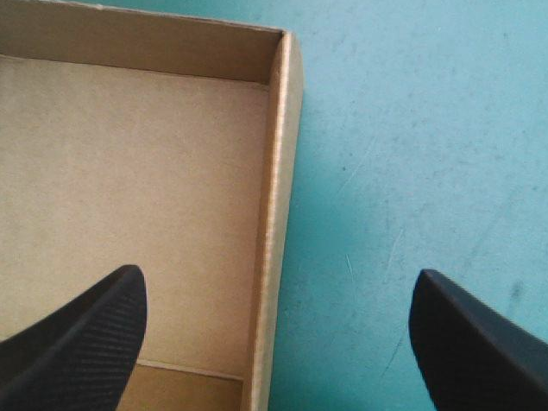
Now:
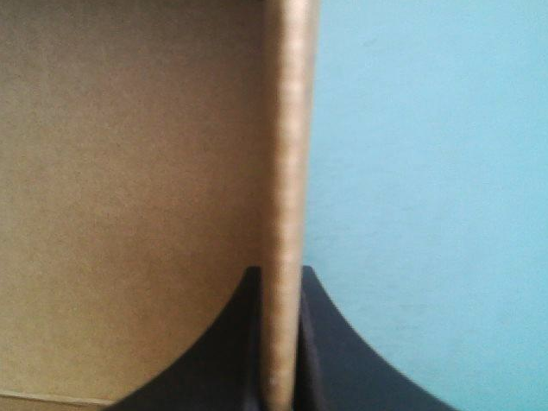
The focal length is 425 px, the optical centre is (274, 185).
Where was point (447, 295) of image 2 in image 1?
out of view
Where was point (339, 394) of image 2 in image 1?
on the gripper
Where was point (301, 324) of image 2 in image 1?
on the gripper
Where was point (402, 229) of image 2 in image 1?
out of view
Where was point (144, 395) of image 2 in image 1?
on the gripper
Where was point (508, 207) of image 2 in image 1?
out of view
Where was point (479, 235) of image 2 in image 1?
out of view
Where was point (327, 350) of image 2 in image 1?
on the gripper
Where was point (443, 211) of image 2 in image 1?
out of view
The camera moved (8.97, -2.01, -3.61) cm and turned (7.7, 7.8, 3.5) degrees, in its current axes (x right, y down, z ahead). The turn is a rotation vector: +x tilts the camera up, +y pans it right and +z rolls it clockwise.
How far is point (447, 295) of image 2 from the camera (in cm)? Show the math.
Same point in image 1: out of view, so can't triangulate
Depth by eye ≈ 30.1 cm
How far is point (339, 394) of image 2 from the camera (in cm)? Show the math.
Same point in image 1: it moves with the camera, so can't triangulate
Depth by eye ≈ 6.4 cm
